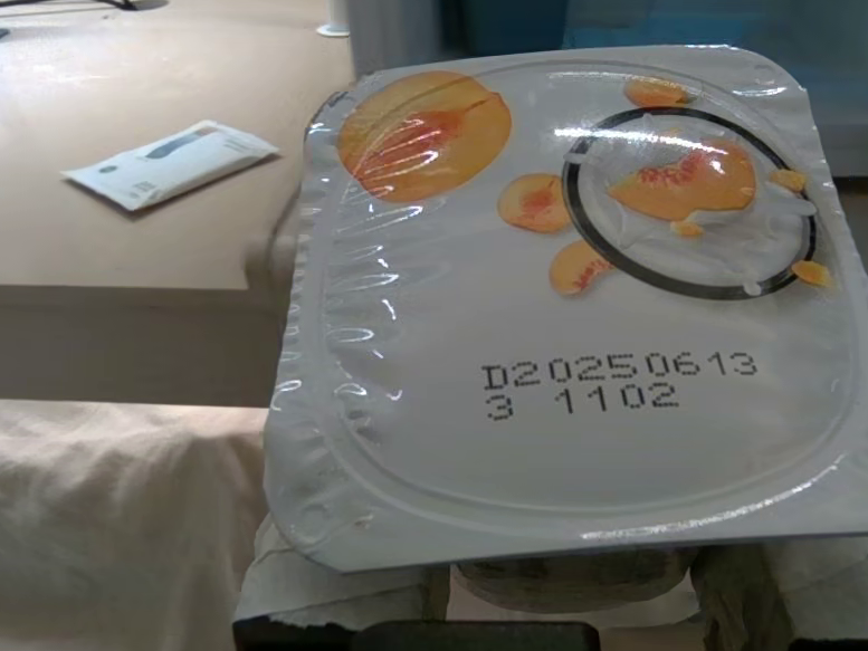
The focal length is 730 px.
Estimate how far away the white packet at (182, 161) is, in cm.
52.5
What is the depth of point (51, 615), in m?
0.74
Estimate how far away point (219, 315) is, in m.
0.42
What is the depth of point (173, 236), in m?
0.45
